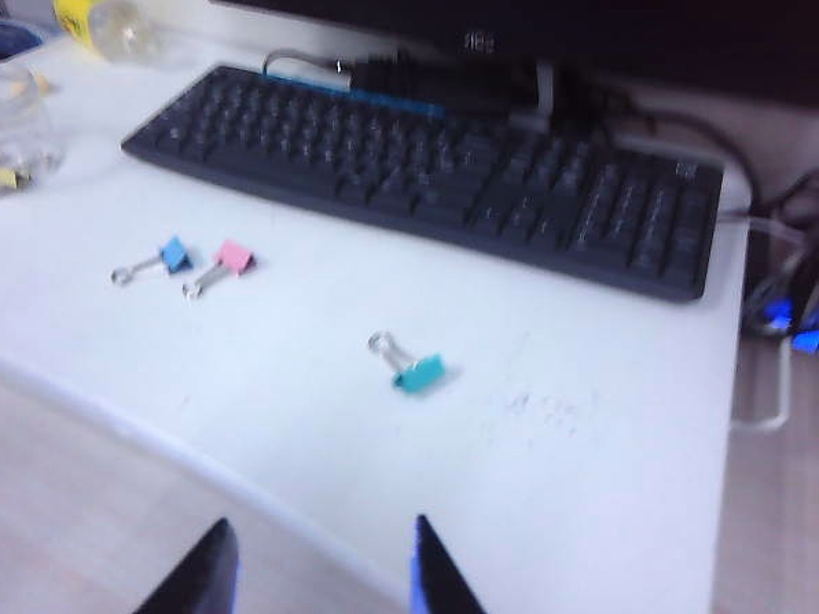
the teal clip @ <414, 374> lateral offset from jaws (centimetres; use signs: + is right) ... 2
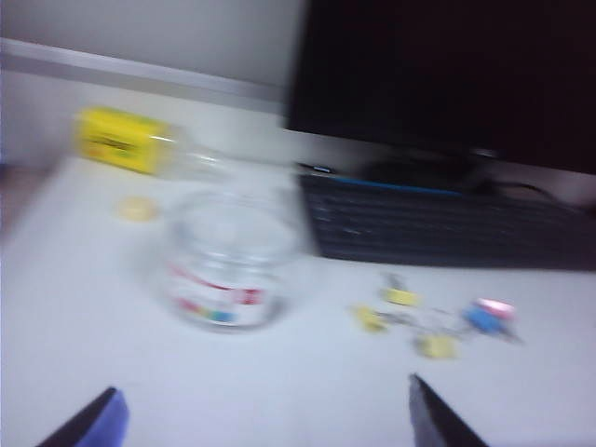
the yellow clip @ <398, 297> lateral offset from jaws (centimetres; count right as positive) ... 9
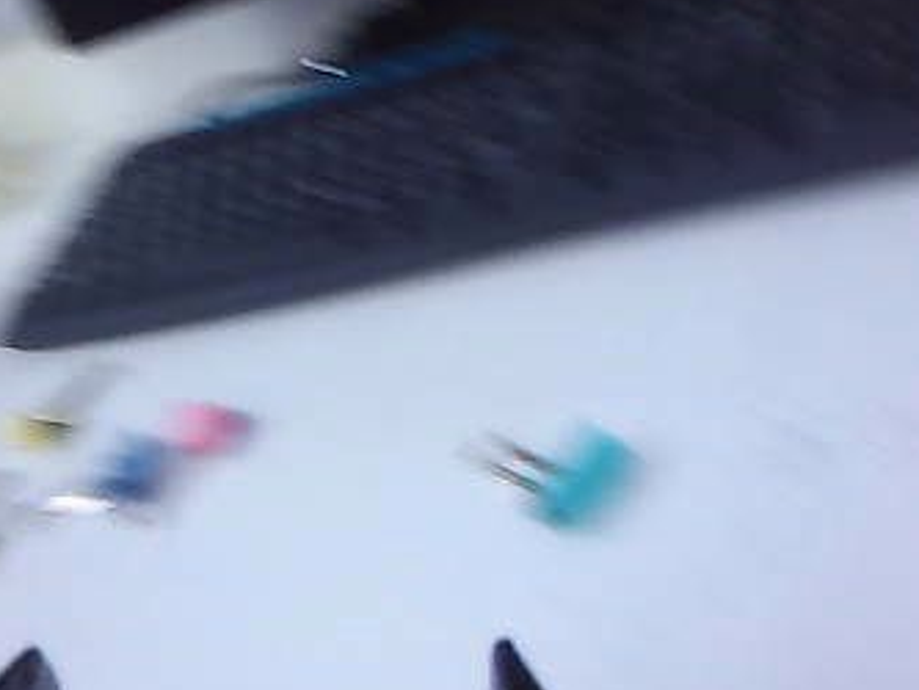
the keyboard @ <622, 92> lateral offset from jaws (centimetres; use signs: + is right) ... 8
